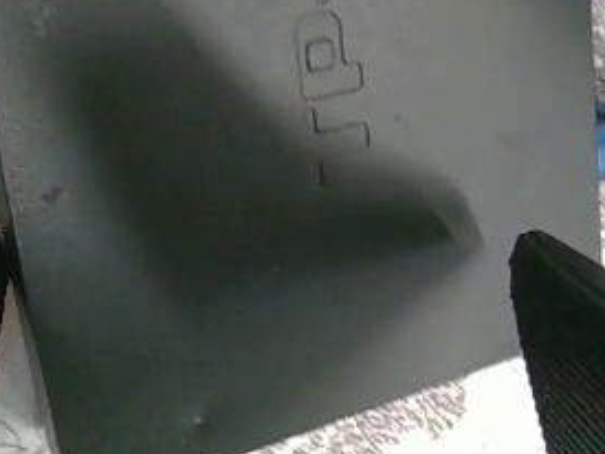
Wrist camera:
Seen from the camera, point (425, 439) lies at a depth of 20 cm.
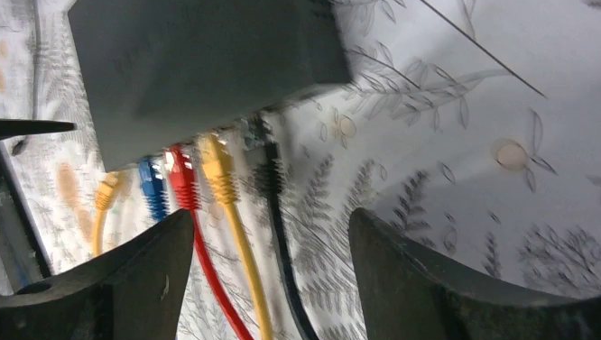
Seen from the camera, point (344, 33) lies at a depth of 14 cm.
